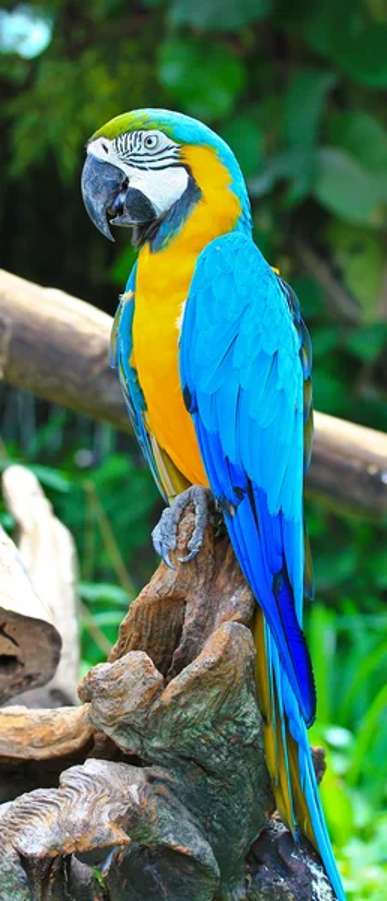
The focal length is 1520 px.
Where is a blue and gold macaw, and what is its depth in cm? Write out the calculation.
Position in the image: (221, 398)
Edge pixels: (149, 110), (341, 897)
Size in pixels = sqrt((341 - 149)^2 + (897 - 110)^2) = 810 px
True size ≈ 70.0 cm
Depth = focal length * true size / size in pixels = 1520 * 70.0 / 810 = 131.4 cm
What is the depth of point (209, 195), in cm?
133.1
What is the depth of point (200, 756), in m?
1.221
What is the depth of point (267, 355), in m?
1.307
